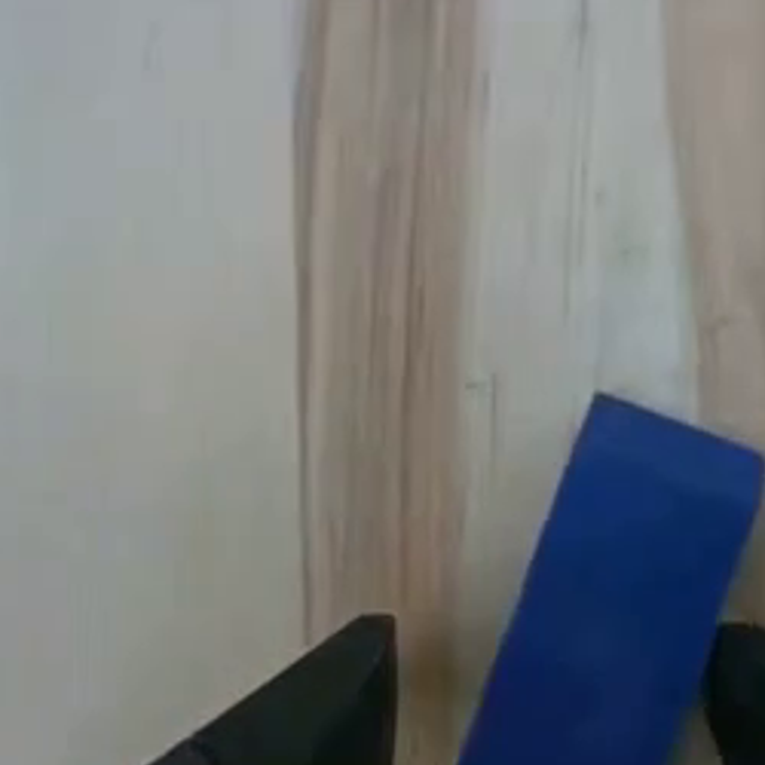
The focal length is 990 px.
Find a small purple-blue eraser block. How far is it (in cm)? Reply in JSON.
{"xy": [604, 638], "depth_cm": 8.9}
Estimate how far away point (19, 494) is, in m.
0.098
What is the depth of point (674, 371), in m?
0.090
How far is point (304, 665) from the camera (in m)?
0.091
